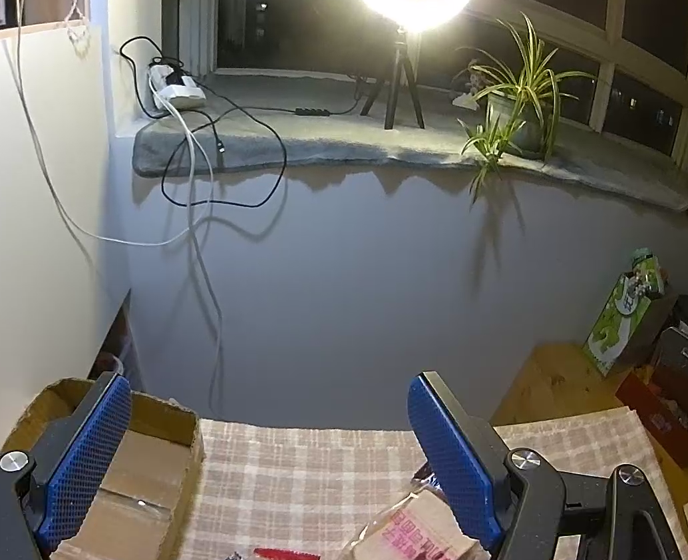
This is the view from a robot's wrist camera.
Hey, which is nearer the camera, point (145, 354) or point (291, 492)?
That would be point (291, 492).
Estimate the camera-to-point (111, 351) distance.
Maybe 0.747 m.
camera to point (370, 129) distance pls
About 0.715 m from the camera.
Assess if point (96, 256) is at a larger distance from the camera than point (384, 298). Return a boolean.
False
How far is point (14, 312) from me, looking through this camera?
It's 0.351 m away.
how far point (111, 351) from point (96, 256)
Looks like 0.272 m.
